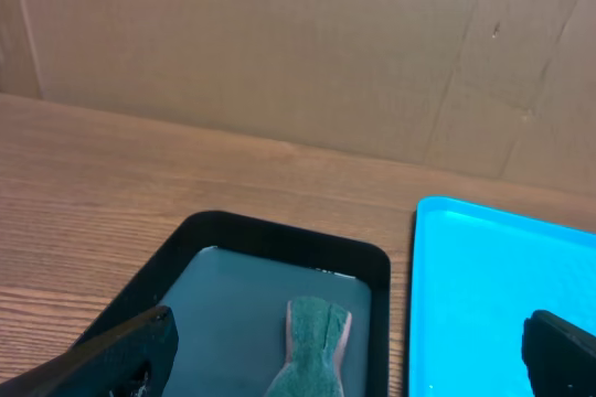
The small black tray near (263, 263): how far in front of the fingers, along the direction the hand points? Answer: 20.6 cm
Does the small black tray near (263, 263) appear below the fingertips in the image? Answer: no
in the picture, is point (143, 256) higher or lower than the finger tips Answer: higher
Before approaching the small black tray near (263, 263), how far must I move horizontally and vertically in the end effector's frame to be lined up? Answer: left: 8.3 cm, down: 13.0 cm
